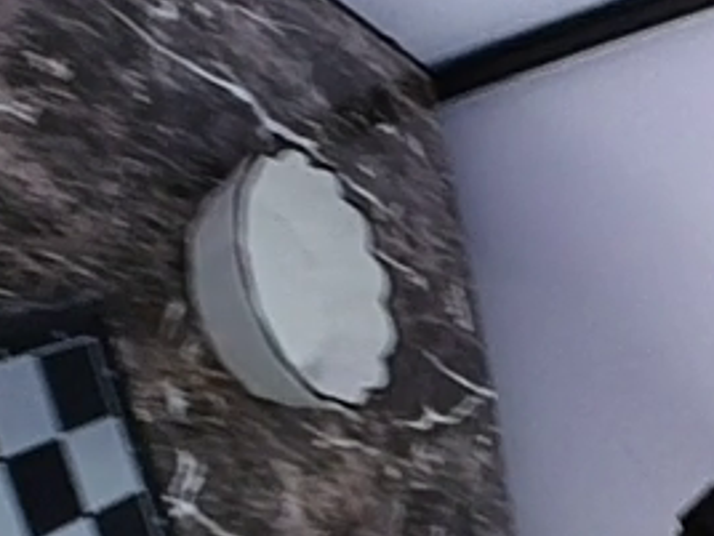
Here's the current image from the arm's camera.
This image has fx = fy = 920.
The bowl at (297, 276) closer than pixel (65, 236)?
no
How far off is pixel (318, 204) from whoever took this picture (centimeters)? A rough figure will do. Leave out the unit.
50
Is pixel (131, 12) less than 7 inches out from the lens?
no
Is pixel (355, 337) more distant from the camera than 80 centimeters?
no
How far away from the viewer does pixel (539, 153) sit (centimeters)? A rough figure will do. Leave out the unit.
85
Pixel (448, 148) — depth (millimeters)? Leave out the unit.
897
